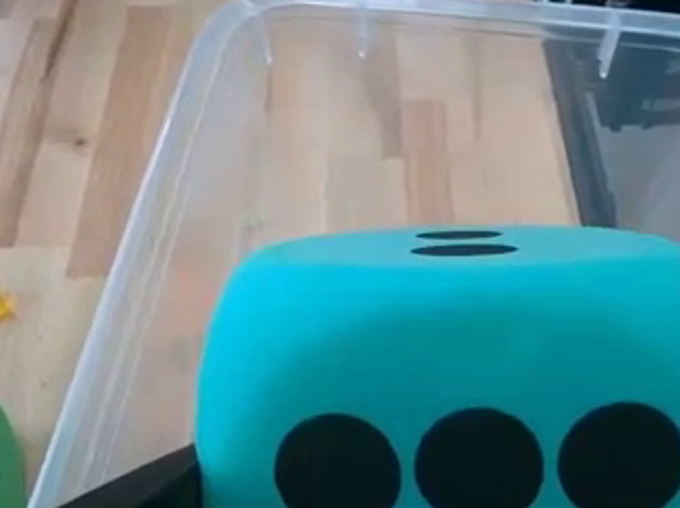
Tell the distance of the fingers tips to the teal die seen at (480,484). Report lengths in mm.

23

